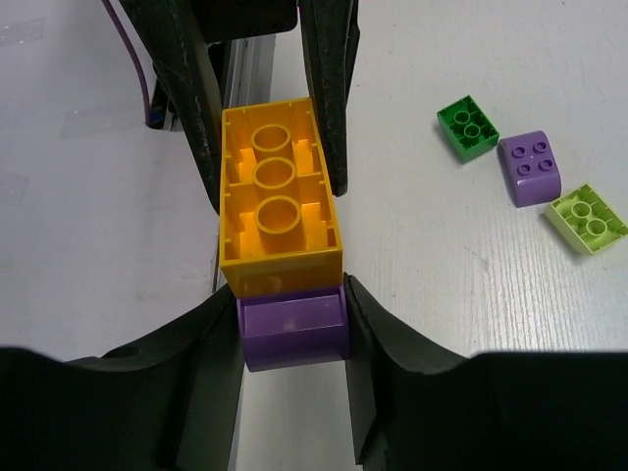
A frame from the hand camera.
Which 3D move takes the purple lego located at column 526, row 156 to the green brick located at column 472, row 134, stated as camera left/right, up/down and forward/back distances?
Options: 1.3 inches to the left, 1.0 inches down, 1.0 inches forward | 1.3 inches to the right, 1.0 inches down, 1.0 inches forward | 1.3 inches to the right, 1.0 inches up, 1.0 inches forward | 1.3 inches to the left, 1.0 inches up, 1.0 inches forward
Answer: 1.3 inches to the left, 1.0 inches up, 1.0 inches forward
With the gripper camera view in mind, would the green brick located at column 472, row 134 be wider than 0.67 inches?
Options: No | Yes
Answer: Yes
